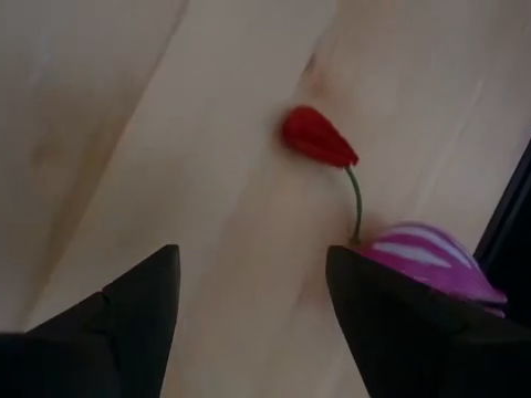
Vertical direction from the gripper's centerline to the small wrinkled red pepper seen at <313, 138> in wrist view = up
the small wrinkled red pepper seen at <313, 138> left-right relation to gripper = right
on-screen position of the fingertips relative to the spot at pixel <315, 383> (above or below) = above
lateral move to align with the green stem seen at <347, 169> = right by 4.4 cm
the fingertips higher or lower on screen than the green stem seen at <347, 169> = lower
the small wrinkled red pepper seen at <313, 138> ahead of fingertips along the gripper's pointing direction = 3.6 cm
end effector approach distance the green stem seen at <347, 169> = 5.2 cm
